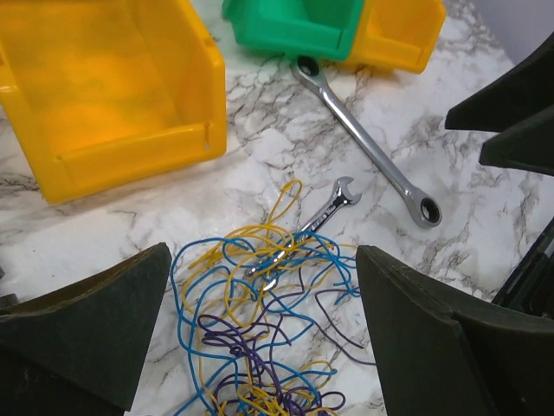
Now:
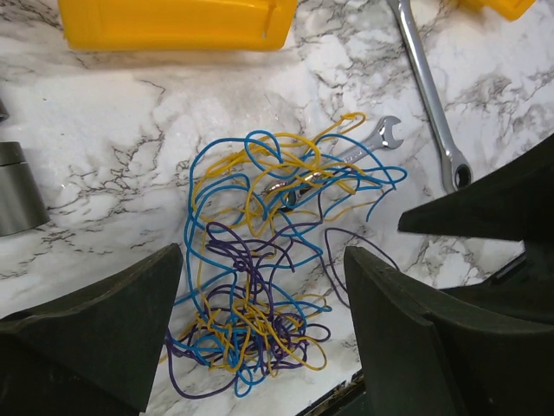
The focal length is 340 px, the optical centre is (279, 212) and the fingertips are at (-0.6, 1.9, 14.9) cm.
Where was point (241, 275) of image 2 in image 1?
[240, 361]
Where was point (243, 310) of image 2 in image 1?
[251, 397]
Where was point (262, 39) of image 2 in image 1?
[207, 150]
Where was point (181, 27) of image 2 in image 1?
[136, 162]
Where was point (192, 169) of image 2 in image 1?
[172, 274]
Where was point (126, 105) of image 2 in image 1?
[105, 235]
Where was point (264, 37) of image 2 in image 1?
[208, 148]
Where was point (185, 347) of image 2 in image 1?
out of view
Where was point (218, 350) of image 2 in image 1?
out of view
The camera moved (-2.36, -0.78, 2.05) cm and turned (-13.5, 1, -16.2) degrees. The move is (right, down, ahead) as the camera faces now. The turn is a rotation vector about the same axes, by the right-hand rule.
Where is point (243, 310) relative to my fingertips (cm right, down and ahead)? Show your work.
In image 1: (251, 397)
Lens distortion: small
Without the rotation = (251, 397) rotated by (13.5, -1, 16.2) degrees = (212, 291)
Shift in x = 212 - 243 = -31 px
Pixels from centre = 212 - 279 = -67 px
Depth = (focal length * move right - pixels from centre * move ahead) / shift = (340 * (-2.36) - (-67) * 2.05) / (-31) = (-802.4 - (-137.35)) / (-31) = -665.05 / (-31) = 21.5 cm
Right of the camera = (x - centre x) * depth / focal length = (243 - 279) * 21.5 / 340 = -2.3 cm
Down from the camera = (y - centre y) * depth / focal length = (310 - 212) * 21.5 / 340 = 6.2 cm
Offset = (right, down, depth) - fingertips = (-2.3, 6.2, 21.5) - (-0.6, 1.9, 14.9) = (-1.7, 4.3, 6.6) cm
Between the fingers? no
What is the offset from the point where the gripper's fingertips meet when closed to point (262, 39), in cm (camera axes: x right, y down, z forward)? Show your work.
In image 1: (207, 150)
Lens distortion: small
Without the rotation = (207, 150) rotated by (13.5, -1, 16.2) degrees = (228, 42)
Shift in x = 228 - 262 = -34 px
Pixels from centre = 228 - 279 = -51 px
Depth = (focal length * move right - pixels from centre * move ahead) / shift = (340 * (-2.36) - (-51) * 2.05) / (-34) = (-802.4 - (-104.55)) / (-34) = -697.85 / (-34) = 20.5 cm
Right of the camera = (x - centre x) * depth / focal length = (262 - 279) * 20.5 / 340 = -1.0 cm
Down from the camera = (y - centre y) * depth / focal length = (39 - 212) * 20.5 / 340 = -10.4 cm
Offset = (right, down, depth) - fingertips = (-1.0, -10.4, 20.5) - (-0.6, 1.9, 14.9) = (-0.4, -12.3, 5.6) cm
Between the fingers? no
